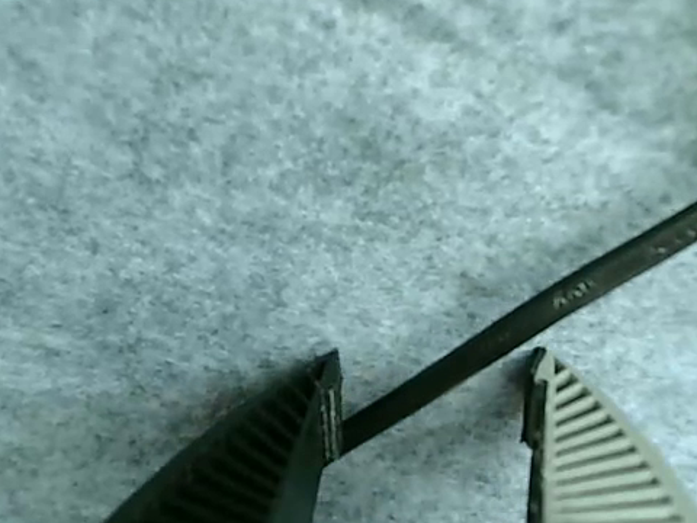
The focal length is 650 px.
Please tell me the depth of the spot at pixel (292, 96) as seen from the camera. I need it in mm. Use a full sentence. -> The distance from the camera to the spot at pixel (292, 96) is 121 mm.
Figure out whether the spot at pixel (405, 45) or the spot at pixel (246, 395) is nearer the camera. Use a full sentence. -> Between the spot at pixel (246, 395) and the spot at pixel (405, 45), the one more in the foreground is the spot at pixel (405, 45).
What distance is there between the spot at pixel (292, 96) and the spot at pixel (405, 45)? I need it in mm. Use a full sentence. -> As the crow flies, the spot at pixel (292, 96) to the spot at pixel (405, 45) is 22 mm.
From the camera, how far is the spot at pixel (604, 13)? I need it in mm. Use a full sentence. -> Measured from the camera, the spot at pixel (604, 13) is 115 mm away.
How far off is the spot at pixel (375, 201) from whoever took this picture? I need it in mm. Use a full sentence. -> The spot at pixel (375, 201) appears at a camera distance of 128 mm.
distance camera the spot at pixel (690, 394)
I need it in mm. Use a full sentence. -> From where the picture was taken, the spot at pixel (690, 394) is about 134 mm away.
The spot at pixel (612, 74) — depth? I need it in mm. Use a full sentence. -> Along the camera's viewing axis, the spot at pixel (612, 74) is 119 mm out.
